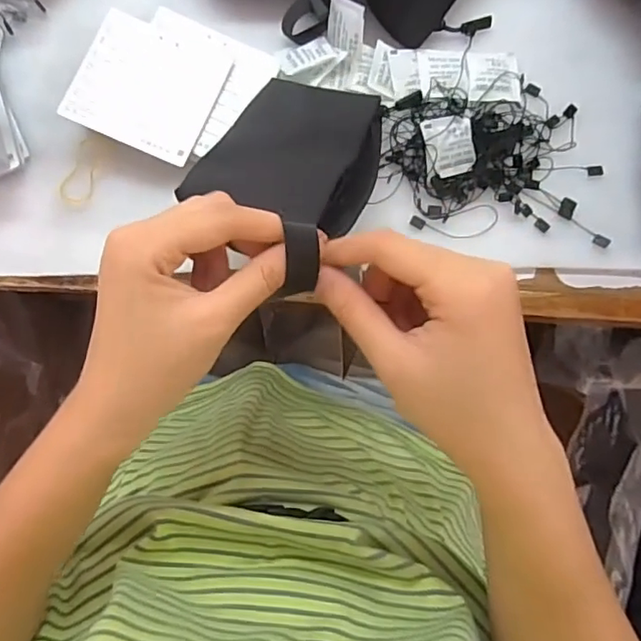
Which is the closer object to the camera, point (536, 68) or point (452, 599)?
point (452, 599)

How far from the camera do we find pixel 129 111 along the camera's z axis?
0.38 m

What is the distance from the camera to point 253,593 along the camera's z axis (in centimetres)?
30.4

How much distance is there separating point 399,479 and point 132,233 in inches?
10.73

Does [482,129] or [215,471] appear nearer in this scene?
[215,471]

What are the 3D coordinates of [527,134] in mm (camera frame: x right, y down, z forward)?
(153, -142, 430)

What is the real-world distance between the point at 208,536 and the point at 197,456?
0.06 meters

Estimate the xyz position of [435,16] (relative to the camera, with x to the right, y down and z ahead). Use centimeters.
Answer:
(8.7, -23.4, 42.1)

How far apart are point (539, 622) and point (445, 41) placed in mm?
382

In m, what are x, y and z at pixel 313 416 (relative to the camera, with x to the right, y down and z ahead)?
(-0.008, 0.069, 0.428)

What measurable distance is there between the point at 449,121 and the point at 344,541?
0.28 meters

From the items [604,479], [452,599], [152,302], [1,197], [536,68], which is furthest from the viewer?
[604,479]

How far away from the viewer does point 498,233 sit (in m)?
0.43

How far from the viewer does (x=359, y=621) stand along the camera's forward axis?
302mm

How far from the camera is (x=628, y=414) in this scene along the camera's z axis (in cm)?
62.4

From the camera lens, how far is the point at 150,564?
305mm

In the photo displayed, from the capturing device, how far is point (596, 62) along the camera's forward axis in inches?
17.28

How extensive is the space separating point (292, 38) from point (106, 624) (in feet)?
1.28

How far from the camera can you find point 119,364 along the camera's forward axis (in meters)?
0.23

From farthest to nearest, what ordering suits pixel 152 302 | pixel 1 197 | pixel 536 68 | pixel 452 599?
1. pixel 536 68
2. pixel 1 197
3. pixel 452 599
4. pixel 152 302

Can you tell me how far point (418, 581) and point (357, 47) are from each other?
1.141 feet

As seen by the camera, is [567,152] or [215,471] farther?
[567,152]

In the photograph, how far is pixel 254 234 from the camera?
0.23 m
